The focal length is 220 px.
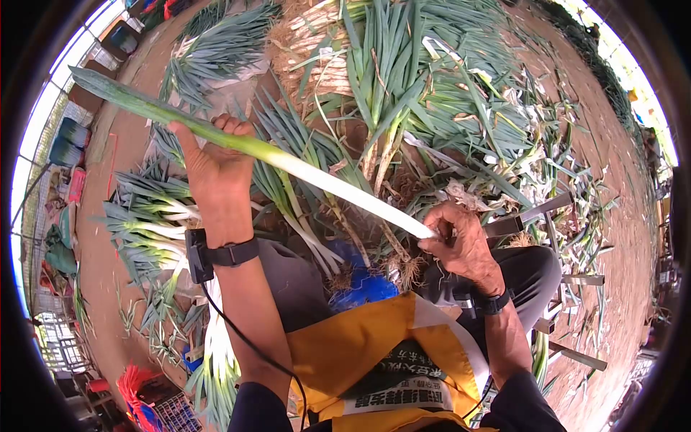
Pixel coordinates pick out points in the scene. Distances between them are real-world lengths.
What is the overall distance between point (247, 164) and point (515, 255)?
0.515 meters

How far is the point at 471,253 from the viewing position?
27.5 cm

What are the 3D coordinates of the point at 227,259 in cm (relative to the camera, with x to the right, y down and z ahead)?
(-13.8, 4.8, 22.2)

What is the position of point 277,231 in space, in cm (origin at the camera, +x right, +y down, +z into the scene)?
(-27.3, 5.4, 80.9)

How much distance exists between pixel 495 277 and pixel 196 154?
0.423 m

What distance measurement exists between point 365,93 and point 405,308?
2.207 feet

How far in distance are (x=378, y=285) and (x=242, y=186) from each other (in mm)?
567

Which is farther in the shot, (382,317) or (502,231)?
(502,231)

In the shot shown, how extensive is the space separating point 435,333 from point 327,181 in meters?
0.341

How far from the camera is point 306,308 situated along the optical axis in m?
0.310

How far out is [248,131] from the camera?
237 millimetres

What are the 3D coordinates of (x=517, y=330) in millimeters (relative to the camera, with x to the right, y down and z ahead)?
(275, 185, 247)

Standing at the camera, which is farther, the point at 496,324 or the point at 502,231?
the point at 502,231

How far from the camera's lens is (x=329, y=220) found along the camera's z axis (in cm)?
79.2

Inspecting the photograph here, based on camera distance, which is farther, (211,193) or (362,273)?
(362,273)

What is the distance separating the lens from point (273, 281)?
28.9 centimetres

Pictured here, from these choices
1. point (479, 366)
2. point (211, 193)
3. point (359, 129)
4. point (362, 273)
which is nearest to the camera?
point (211, 193)

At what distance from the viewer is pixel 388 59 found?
60.0 cm

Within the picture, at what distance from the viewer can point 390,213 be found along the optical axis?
31.0cm

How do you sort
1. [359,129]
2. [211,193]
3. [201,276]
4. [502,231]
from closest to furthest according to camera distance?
[211,193]
[201,276]
[502,231]
[359,129]

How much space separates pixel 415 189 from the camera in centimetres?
79.8

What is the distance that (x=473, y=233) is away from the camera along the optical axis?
0.900 ft

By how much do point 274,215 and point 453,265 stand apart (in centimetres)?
66.7
